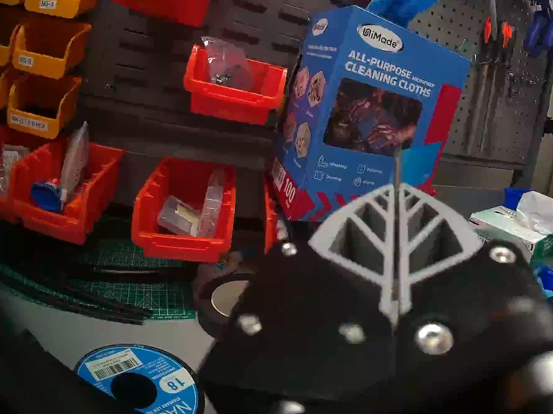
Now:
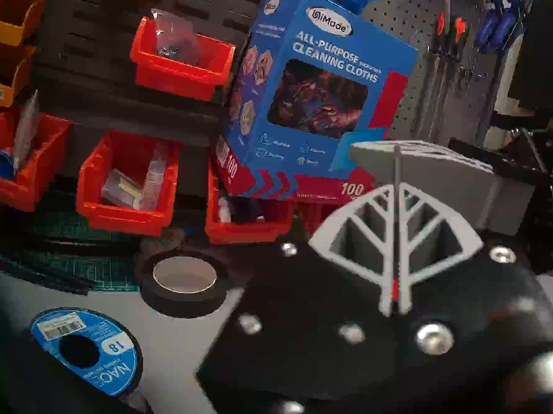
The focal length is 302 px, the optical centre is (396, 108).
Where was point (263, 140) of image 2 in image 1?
[320, 162]
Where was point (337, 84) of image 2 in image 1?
[391, 101]
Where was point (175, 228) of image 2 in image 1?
[232, 252]
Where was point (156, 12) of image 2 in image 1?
[207, 39]
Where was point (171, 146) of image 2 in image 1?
[227, 171]
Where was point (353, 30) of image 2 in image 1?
[404, 45]
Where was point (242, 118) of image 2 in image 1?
[298, 140]
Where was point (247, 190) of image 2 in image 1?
[305, 213]
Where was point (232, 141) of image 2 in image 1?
[288, 164]
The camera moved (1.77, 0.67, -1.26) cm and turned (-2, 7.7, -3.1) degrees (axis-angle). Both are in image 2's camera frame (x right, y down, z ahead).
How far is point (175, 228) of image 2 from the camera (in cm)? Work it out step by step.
Same point in image 1: (232, 252)
Lens distortion: too large to triangulate
Depth by eye: about 43.3 cm
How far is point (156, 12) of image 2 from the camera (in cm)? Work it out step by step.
Same point in image 1: (207, 39)
Lens distortion: too large to triangulate
Depth by eye: about 30.5 cm
